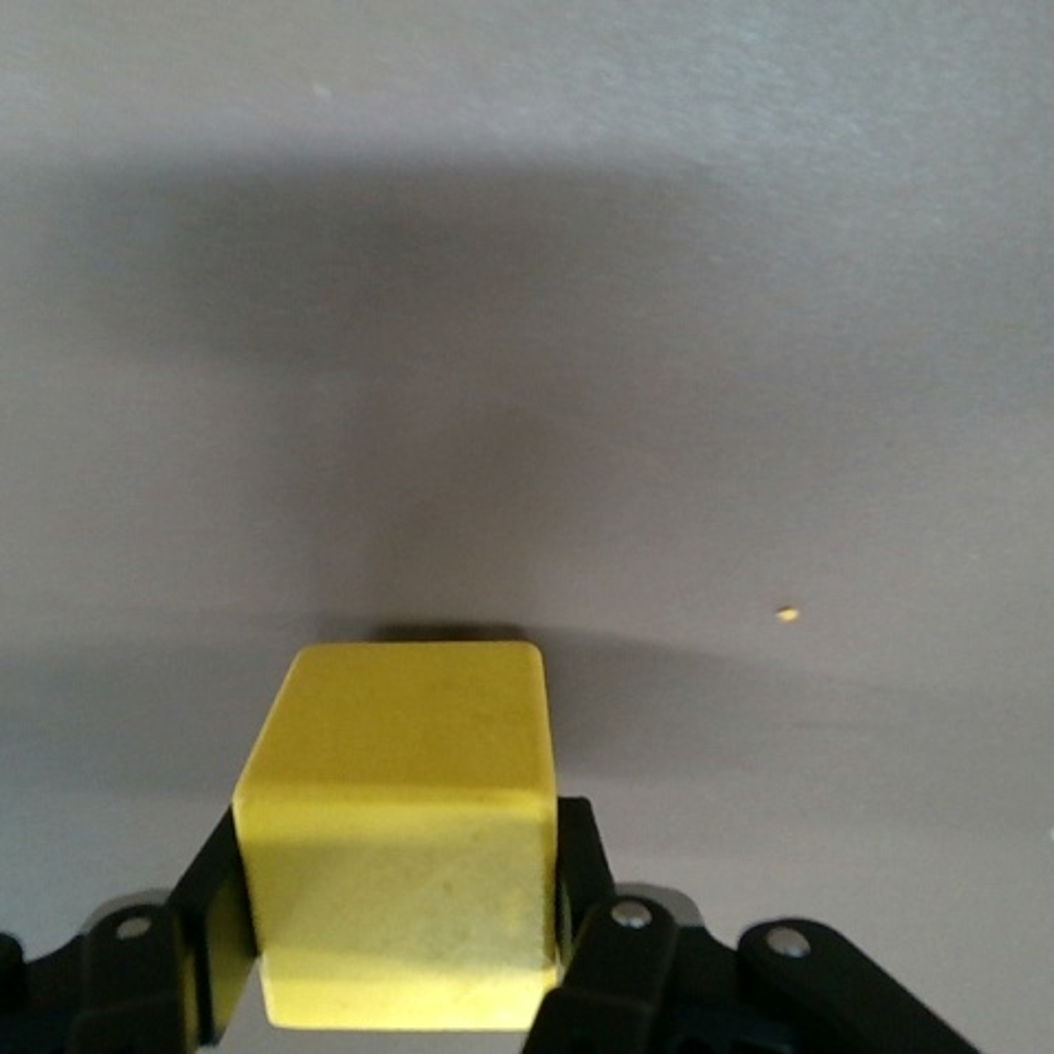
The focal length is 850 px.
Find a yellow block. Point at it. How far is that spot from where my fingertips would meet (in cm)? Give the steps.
Where the fingertips would meet: at (408, 839), depth ≈ 16.4 cm
Yellow block: at (398, 785), depth ≈ 12.5 cm
Forward = object depth - fingertip depth = 12.5 - 16.4 = -3.9 cm
Right of the fingertips ≈ 0.1 cm
Down from the fingertips ≈ -2.2 cm
Straight-line distance = sqrt(forward^2 + right^2 + down^2) = sqrt((-3.9)^2 + 0.1^2 + (-2.2)^2) = 4.5 cm
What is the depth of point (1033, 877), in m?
0.190
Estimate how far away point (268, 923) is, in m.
0.131
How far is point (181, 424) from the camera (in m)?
0.169
